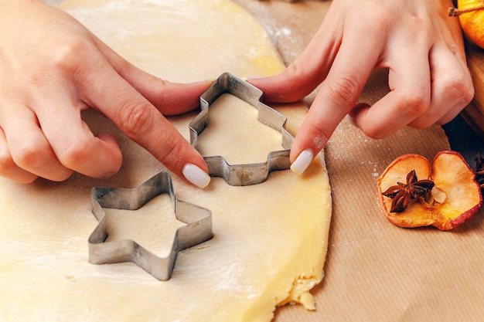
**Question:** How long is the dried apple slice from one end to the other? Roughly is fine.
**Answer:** 0.06 m.

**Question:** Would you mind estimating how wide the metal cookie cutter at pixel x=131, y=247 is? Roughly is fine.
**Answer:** Best guess: 0.06 m.

